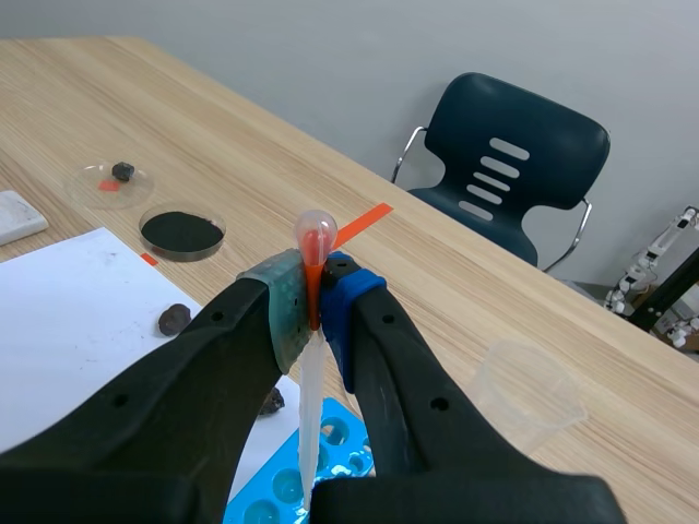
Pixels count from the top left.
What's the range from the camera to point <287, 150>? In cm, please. 67.8 centimetres
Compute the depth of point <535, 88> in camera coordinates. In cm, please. 125.1 centimetres
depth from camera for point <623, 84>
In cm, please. 124.9 centimetres
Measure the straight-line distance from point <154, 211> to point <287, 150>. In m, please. 0.257 metres
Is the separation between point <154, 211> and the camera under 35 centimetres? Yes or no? No
